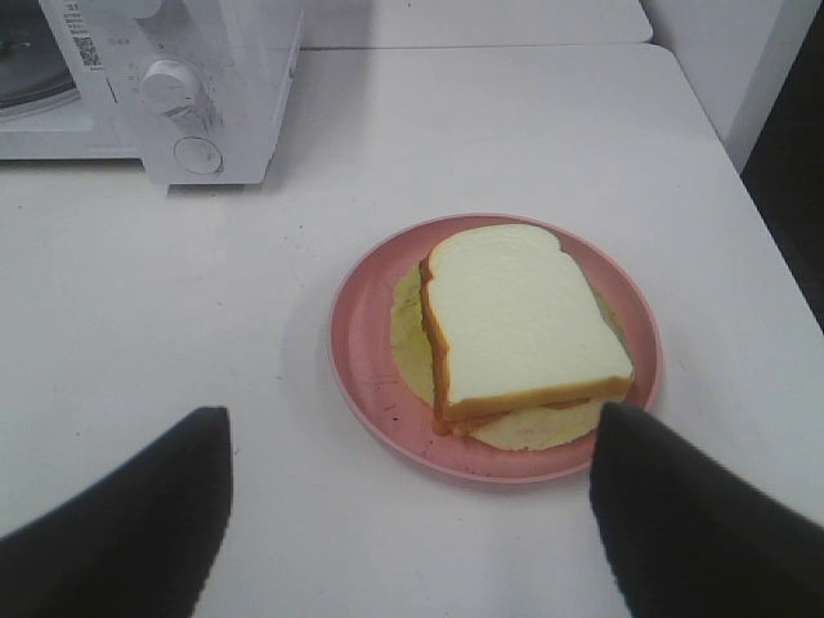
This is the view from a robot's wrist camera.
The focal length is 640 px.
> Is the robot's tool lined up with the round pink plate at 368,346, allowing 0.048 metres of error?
Nope.
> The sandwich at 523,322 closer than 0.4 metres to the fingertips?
Yep.
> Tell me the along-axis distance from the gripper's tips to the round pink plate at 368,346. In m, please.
0.277
